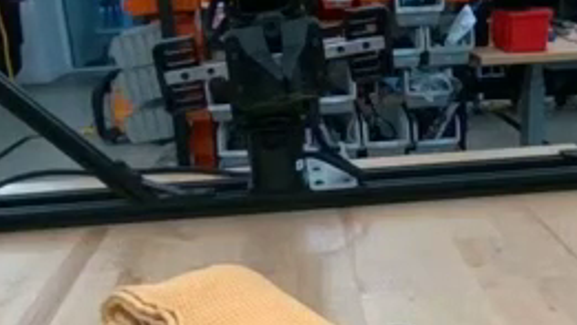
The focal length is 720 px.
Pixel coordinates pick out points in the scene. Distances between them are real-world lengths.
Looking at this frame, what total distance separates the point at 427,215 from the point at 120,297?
14.38 inches

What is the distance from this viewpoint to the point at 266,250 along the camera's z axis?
645 mm

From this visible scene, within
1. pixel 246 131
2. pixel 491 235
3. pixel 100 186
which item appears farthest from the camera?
pixel 100 186

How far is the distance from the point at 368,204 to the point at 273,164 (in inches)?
4.25

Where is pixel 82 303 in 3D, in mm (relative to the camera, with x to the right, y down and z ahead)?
(-162, 113, 562)

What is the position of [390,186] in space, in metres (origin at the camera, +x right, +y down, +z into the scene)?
(0.108, 0.026, 0.746)

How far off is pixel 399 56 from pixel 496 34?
0.40 metres

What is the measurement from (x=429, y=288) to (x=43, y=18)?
547.8cm

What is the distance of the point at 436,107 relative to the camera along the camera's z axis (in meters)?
2.42

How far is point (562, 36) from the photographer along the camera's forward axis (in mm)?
2575

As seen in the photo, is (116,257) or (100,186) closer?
(116,257)

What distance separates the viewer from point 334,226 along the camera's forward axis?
689 millimetres

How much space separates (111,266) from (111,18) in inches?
201.87

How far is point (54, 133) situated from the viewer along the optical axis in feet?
2.44

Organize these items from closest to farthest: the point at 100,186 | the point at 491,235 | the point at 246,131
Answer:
1. the point at 491,235
2. the point at 246,131
3. the point at 100,186

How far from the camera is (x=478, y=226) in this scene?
65.8cm

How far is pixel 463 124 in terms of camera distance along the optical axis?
248.7 centimetres

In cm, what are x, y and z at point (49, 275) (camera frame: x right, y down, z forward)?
(-20.8, 9.9, 62.3)

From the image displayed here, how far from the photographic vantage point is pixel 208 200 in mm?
745

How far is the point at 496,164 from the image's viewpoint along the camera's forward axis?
0.79m

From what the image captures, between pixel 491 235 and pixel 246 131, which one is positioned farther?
pixel 246 131

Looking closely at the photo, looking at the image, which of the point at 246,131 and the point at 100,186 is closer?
the point at 246,131

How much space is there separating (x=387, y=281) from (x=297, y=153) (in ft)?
0.72
